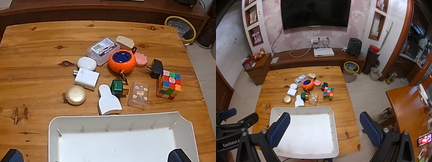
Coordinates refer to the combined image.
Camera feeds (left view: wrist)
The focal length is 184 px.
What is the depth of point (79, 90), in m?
0.468
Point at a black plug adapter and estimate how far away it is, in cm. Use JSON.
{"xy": [156, 69], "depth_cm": 51.1}
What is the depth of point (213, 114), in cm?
121.6
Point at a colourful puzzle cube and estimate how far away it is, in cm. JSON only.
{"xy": [168, 84], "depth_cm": 45.4}
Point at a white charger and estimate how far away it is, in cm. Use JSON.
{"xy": [87, 78], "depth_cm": 47.4}
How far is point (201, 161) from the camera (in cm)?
41.8
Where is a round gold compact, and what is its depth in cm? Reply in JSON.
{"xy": [75, 95], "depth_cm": 46.2}
